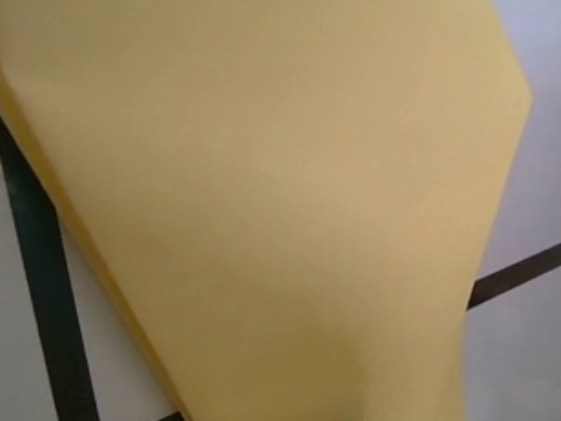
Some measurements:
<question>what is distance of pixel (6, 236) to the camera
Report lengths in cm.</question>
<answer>6.9 centimeters</answer>
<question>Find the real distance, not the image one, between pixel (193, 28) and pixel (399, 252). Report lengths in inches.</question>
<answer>1.6 inches</answer>
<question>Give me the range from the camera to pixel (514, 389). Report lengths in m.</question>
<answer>0.117 meters</answer>
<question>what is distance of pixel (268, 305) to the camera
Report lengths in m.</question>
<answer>0.082 meters</answer>
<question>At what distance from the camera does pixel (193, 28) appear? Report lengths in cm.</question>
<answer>7.2 centimeters</answer>
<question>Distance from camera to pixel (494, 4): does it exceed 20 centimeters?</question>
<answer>nope</answer>
